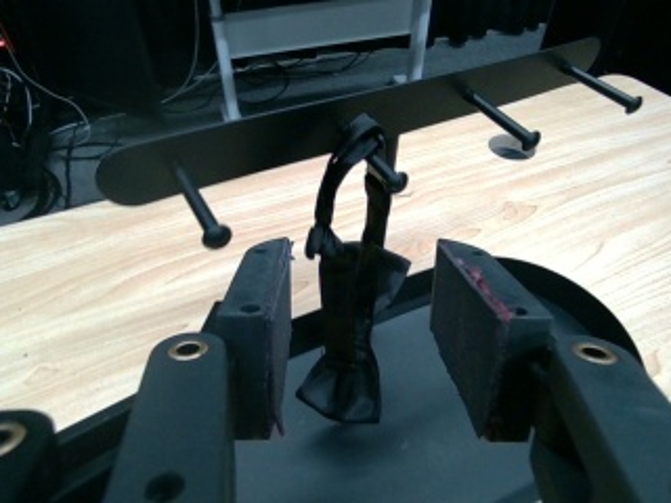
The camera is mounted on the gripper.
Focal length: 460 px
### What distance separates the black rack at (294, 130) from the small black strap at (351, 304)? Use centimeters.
9.0 centimetres.

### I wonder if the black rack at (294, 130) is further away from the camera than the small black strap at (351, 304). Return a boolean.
False

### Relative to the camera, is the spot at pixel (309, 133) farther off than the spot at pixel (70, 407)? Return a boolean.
False

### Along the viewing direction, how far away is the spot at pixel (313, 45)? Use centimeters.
157.0 centimetres.

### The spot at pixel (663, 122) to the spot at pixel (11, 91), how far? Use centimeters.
171.5 centimetres.

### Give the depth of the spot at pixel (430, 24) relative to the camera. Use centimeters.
208.6 centimetres.

